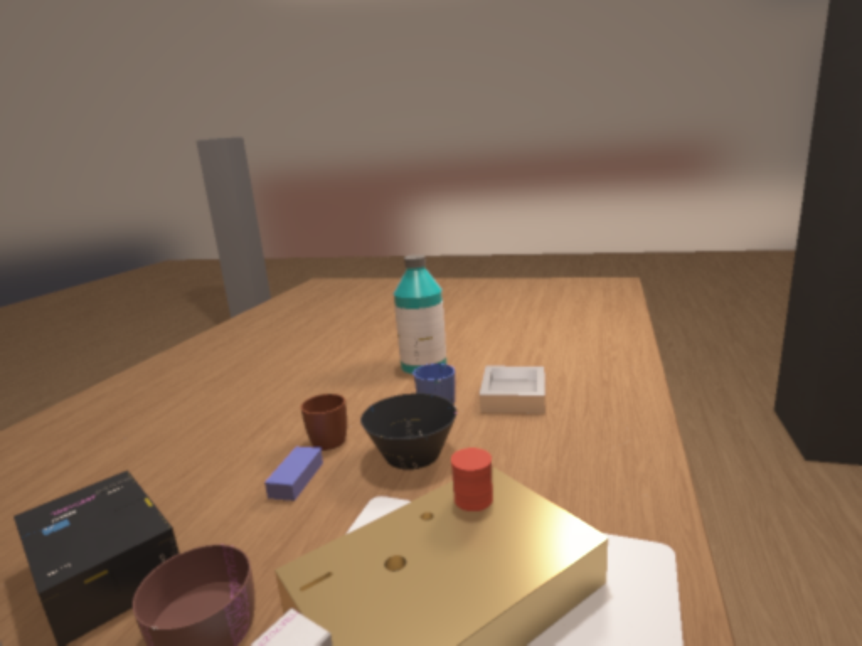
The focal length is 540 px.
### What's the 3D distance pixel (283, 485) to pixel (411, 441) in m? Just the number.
0.13

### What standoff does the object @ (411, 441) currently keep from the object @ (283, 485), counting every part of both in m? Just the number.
0.05

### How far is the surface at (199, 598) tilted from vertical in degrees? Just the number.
89

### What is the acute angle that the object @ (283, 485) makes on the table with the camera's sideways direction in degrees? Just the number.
76

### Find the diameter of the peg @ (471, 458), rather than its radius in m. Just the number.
0.03

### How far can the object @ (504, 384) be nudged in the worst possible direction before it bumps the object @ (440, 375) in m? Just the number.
0.03

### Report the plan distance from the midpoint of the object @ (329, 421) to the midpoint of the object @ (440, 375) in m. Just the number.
0.15

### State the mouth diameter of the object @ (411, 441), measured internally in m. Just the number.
0.10

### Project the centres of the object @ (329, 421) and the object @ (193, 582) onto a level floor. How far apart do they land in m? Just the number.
0.25

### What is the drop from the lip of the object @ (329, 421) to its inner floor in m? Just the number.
0.04

